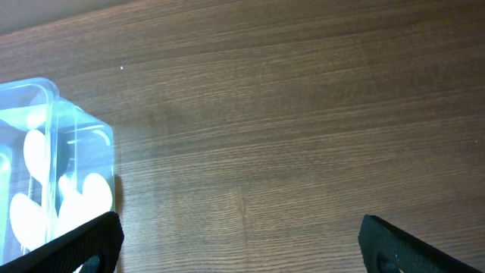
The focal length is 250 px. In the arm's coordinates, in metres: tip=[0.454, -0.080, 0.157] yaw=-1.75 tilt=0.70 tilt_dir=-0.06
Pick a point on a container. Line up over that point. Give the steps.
Container: pixel (56, 140)
Going straight down, the gripper lands at: (255, 211)
Offset right in the image ≈ -0.238 m
Offset up in the image ≈ 0.078 m
Image right, in the arm's axes = (cos(yaw), sin(yaw)) = (cos(-1.75), sin(-1.75)) = (-0.178, -0.984)
Image up, in the arm's axes = (-sin(yaw), cos(yaw)) = (0.984, -0.178)
Move = offset right · image right + offset up · image up = -0.238 · (-0.178, -0.984) + 0.078 · (0.984, -0.178) = (0.119, 0.220) m
New position = tip + move = (0.454, -0.080) + (0.119, 0.220) = (0.573, 0.140) m
Distance to move = √(0.119² + 0.220²) = 0.250 m
Lined up to begin with (within 0.02 m)? 0.250 ≥ 0.02, so no
